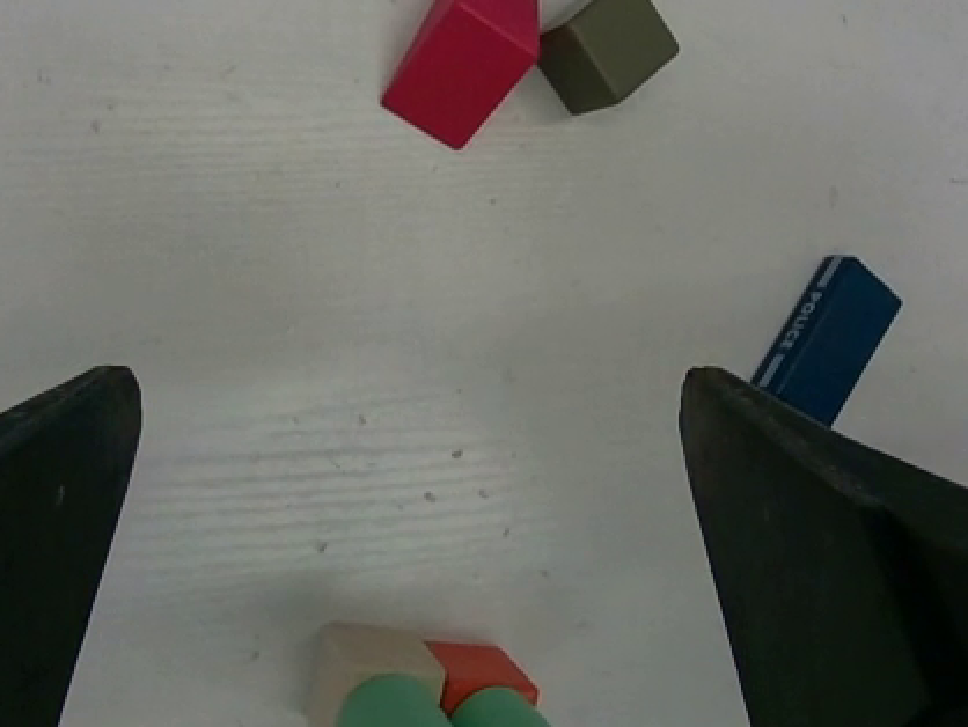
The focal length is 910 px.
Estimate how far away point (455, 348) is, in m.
0.283
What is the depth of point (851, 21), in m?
0.334
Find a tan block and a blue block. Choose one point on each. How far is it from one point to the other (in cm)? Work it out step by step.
Tan block: pixel (364, 670), depth ≈ 24.7 cm
Blue block: pixel (830, 334), depth ≈ 31.7 cm
Offset in the image plane ≈ 18.0 cm
Depth offset = 31.7 - 24.7 = 7.0 cm
Distance = √(offset in the image plane² + depth offset²) = √(18.0² + 7.0²) = 19.3 cm
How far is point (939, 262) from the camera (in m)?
0.352
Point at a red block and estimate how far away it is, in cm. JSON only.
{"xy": [485, 667], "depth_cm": 26.9}
